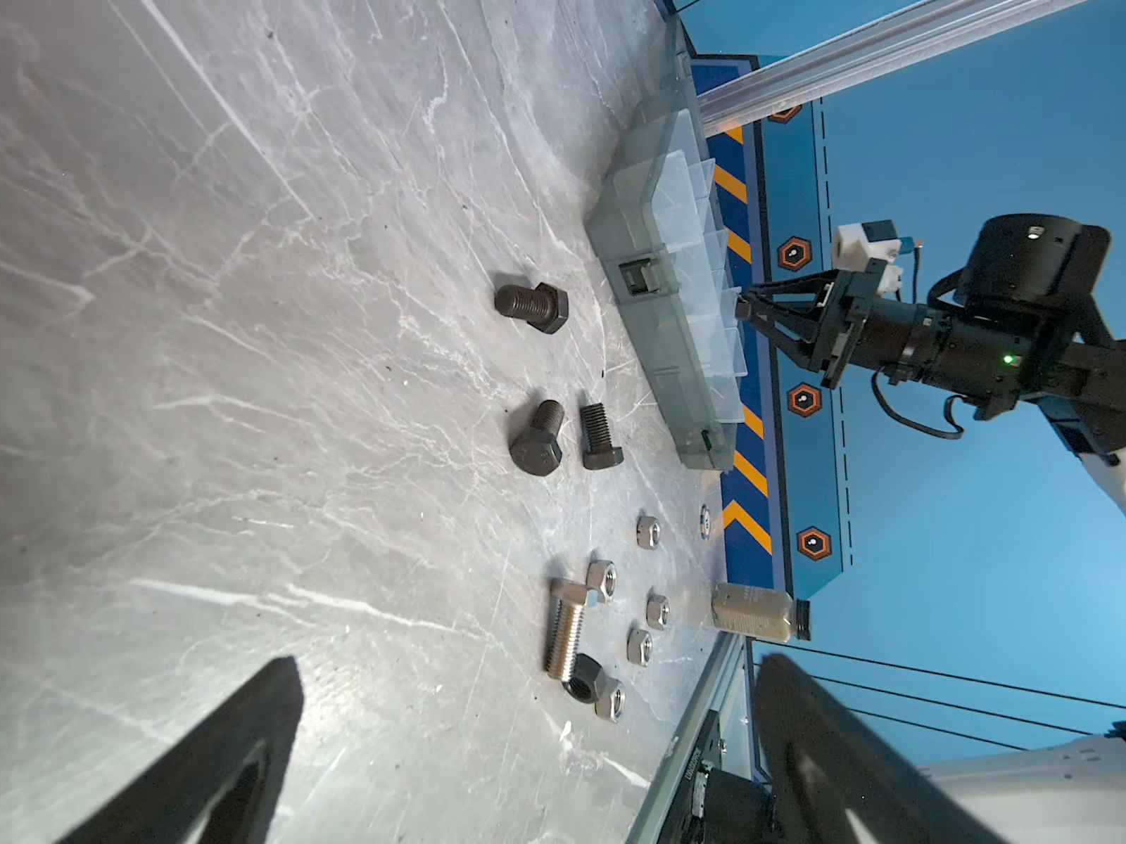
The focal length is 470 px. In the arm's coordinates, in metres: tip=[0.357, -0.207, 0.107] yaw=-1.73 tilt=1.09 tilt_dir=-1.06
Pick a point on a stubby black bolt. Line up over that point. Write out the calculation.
Stubby black bolt: at (600, 458)
Where the gripper would land: (267, 615)
Offset right in the image ≈ 0.208 m
Offset up in the image ≈ 0.049 m
Image right, in the arm's axes = (cos(yaw), sin(yaw)) = (cos(-1.73), sin(-1.73)) = (-0.159, -0.987)
Image up, in the arm's axes = (-sin(yaw), cos(yaw)) = (0.987, -0.159)
Move = offset right × image right + offset up × image up = 0.208 × (-0.159, -0.987) + 0.049 × (0.987, -0.159) = (0.015, -0.213) m
Target = tip + move = (0.357, -0.207) + (0.015, -0.213) = (0.372, -0.420) m
Distance to move = √(0.015² + (-0.213)²) = 0.214 m
Lined up already (within 0.02 m)? 0.214 ≥ 0.02, so no
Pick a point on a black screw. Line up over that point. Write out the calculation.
Black screw: at (540, 306)
Where the gripper would land: (267, 615)
Offset right in the image ≈ 0.125 m
Offset up in the image ≈ 0.122 m
Image right, in the arm's axes = (cos(yaw), sin(yaw)) = (cos(-1.73), sin(-1.73)) = (-0.159, -0.987)
Image up, in the arm's axes = (-sin(yaw), cos(yaw)) = (0.987, -0.159)
Move = offset right × image right + offset up × image up = 0.125 × (-0.159, -0.987) + 0.122 × (0.987, -0.159) = (0.101, -0.143) m
Target = tip + move = (0.357, -0.207) + (0.101, -0.143) = (0.458, -0.350) m
Distance to move = √(0.101² + (-0.143)²) = 0.175 m
Lined up already (within 0.02 m)? 0.175 ≥ 0.02, so no
